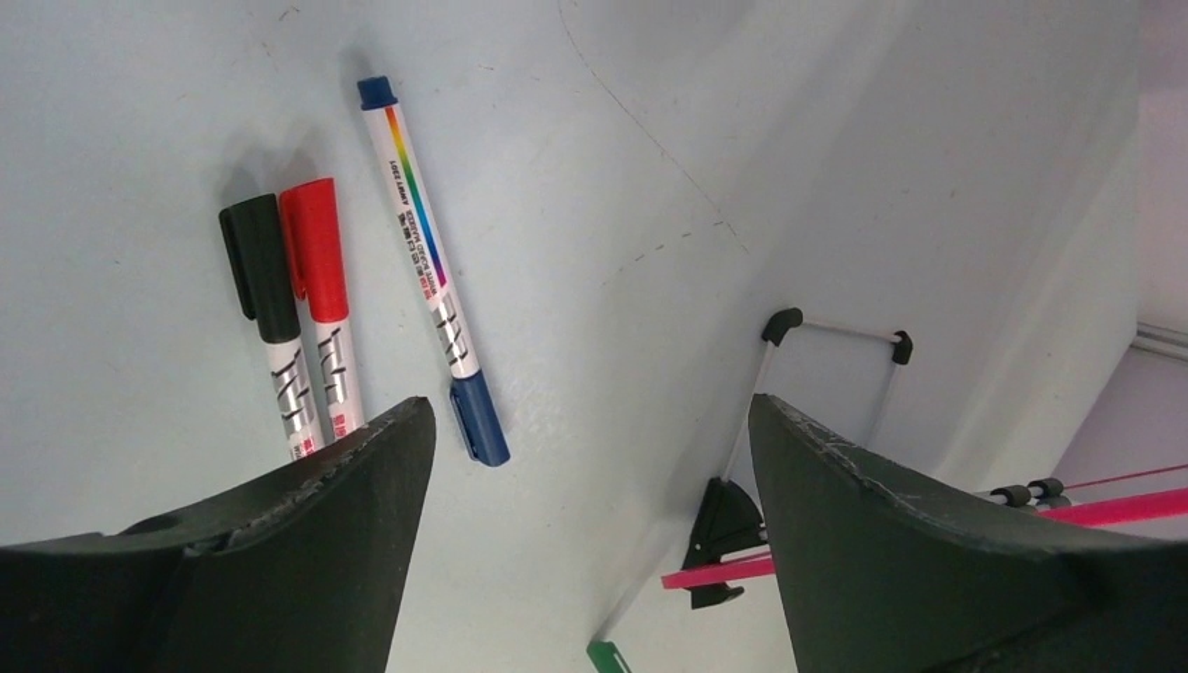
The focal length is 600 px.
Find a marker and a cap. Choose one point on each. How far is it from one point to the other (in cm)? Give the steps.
Marker: pixel (381, 108), depth ≈ 16.8 cm
Cap: pixel (250, 220), depth ≈ 15.9 cm
Offset across the image ≈ 4.6 cm
Depth offset = 16.8 − 15.9 = 0.9 cm
Total distance = √(offset across the image² + depth offset²) = √(4.6² + 0.9²) = 4.7 cm
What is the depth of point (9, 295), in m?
0.143
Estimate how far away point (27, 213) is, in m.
0.140
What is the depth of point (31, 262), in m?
0.143
